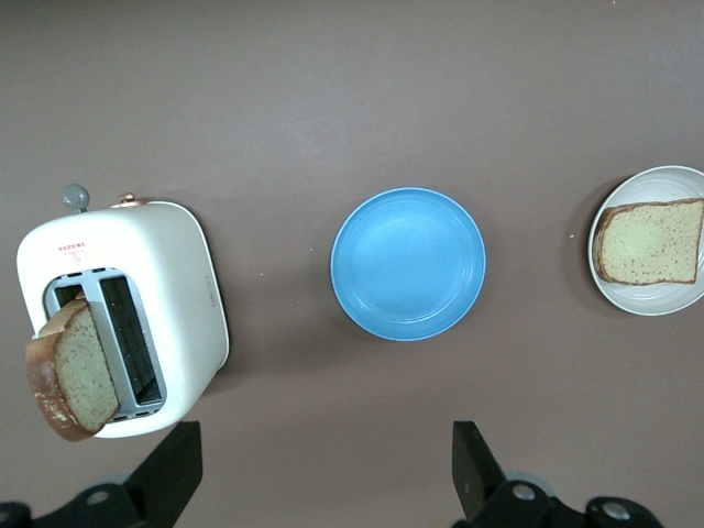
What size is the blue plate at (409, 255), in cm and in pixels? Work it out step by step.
Real size ≈ 19.8 cm
Edges: (331, 264), (485, 264)
Size in the image = 485 - 331 = 154 px
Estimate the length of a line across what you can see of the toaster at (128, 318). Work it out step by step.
Real size ≈ 21.6 cm
Edges: (98, 210), (158, 427)
Size in the image = √((158 - 98)² + (427 - 210)²) = 225 px
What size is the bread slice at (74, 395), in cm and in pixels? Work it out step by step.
Real size ≈ 10.5 cm
Edges: (51, 318), (87, 437)
Size in the image = √((87 - 51)² + (437 - 318)²) = 124 px
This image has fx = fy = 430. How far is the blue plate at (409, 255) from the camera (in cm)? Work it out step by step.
Distance from the camera = focal length × real size / size in the image = 430 × 19.8 / 154 = 55.3 cm
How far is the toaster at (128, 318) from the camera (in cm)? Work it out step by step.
Distance from the camera = focal length × real size / size in the image = 430 × 21.6 / 225 = 41.3 cm
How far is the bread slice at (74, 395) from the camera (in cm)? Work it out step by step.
Distance from the camera = focal length × real size / size in the image = 430 × 10.5 / 124 = 36.4 cm
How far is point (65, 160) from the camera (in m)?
0.516
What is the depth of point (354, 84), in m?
0.520
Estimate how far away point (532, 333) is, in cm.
59.5
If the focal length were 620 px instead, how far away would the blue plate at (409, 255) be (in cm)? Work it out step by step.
Distance from the camera = focal length × real size / size in the image = 620 × 19.8 / 154 = 79.7 cm
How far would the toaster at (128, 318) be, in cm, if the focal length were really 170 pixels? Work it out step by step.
Distance from the camera = focal length × real size / size in the image = 170 × 21.6 / 225 = 16.3 cm
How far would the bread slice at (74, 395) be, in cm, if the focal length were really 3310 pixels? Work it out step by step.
Distance from the camera = focal length × real size / size in the image = 3310 × 10.5 / 124 = 280.3 cm
